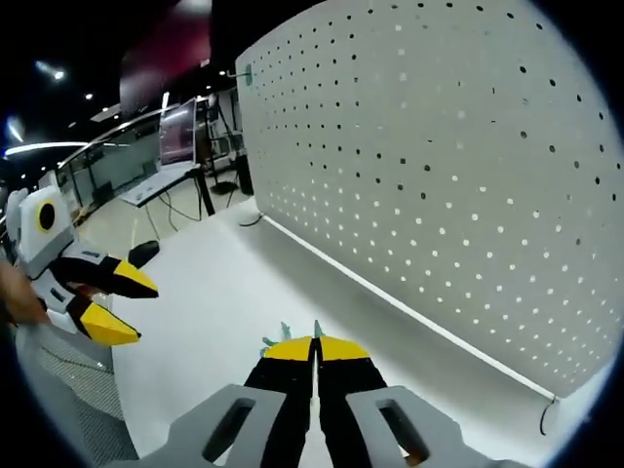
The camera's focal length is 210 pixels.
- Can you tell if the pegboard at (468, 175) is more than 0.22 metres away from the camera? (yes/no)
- no
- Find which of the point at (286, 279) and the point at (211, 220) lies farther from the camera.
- the point at (211, 220)
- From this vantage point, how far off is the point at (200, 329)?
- 0.229 metres
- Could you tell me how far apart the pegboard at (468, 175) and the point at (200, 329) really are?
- 0.340 metres
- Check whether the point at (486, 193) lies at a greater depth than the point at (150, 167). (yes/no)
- no
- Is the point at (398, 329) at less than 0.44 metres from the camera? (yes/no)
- yes
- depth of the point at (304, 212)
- 0.323 metres
